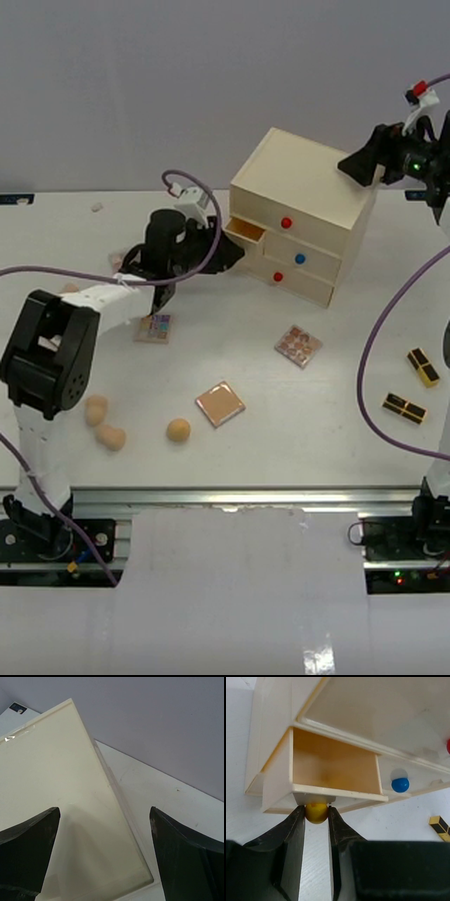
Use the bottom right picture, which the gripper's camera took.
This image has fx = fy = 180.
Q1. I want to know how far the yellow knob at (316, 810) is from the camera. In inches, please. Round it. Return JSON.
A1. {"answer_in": 5}

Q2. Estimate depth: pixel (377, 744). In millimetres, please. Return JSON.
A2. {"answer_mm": 134}

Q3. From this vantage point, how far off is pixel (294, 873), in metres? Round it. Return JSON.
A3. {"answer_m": 0.10}

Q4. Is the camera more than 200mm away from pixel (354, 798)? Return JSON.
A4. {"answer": false}

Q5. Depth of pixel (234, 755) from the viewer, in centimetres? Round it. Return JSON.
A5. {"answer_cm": 23}

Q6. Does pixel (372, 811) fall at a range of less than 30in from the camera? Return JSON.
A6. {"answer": true}

